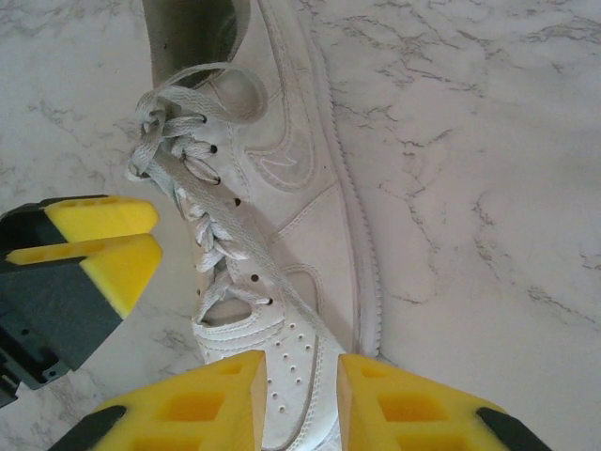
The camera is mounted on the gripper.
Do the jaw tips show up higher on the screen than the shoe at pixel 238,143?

No

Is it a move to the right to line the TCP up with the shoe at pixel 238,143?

No

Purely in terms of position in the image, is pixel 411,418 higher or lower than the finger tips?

Lower

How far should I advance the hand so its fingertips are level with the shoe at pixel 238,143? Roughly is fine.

10 centimetres

